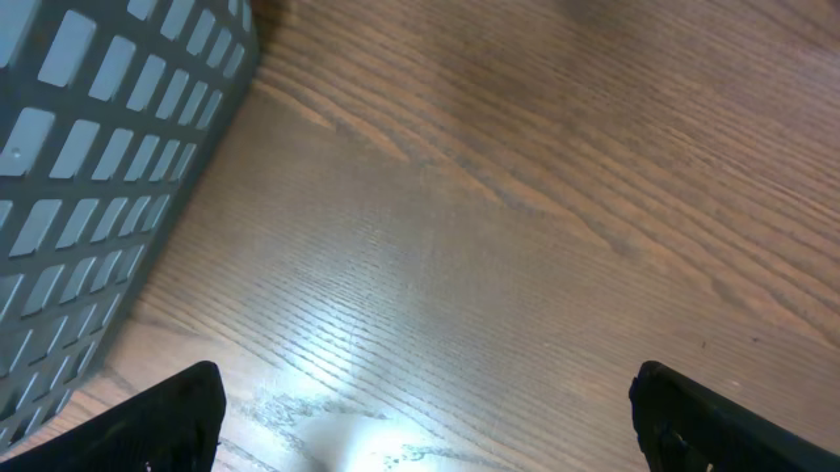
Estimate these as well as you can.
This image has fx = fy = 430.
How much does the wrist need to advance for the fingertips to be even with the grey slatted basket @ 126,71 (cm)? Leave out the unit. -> 12
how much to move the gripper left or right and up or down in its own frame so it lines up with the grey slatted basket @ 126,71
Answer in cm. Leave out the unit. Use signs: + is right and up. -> [-12, 6]
